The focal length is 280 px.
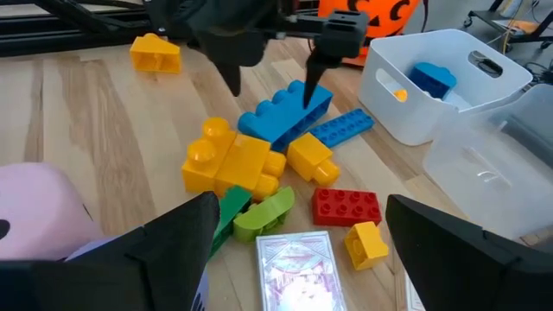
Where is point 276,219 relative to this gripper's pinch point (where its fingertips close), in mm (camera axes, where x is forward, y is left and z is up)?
(152, 10, -40)

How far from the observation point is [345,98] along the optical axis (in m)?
0.423

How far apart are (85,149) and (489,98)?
21.62 inches

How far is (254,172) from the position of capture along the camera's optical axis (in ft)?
0.898

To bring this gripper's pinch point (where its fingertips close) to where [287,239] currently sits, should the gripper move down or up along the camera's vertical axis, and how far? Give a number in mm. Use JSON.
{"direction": "down", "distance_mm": 54}

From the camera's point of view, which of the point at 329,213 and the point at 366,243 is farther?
the point at 329,213

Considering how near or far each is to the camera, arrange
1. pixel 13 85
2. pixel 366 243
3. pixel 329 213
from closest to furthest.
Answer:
pixel 366 243
pixel 329 213
pixel 13 85

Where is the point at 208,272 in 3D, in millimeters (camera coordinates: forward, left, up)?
(239, 58, -98)

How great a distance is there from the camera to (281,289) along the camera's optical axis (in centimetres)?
22.1

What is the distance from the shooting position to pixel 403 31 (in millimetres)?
511

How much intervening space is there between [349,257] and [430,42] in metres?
0.361

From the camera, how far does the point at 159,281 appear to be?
0.066 m

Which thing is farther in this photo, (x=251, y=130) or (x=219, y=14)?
(x=251, y=130)

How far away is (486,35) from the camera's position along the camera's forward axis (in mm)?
2697

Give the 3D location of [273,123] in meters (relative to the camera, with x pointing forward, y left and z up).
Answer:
(0.321, 0.004, 0.038)

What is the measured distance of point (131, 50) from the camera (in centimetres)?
37.6

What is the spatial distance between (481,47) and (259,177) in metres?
0.400

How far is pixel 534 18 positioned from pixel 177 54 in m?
3.806

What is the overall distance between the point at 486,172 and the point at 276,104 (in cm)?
23.1

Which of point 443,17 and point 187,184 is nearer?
point 187,184

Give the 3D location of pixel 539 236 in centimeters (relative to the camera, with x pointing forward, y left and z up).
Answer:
(30.4, -28.6, -8.6)

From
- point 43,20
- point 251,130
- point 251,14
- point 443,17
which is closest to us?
point 251,14

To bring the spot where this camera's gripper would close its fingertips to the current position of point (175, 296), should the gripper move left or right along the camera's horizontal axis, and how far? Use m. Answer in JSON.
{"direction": "left", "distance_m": 0.037}

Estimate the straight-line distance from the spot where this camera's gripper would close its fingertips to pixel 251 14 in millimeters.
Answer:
144

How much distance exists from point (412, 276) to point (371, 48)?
1.107ft

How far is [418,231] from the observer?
0.086 metres

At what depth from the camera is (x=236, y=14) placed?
0.192 m
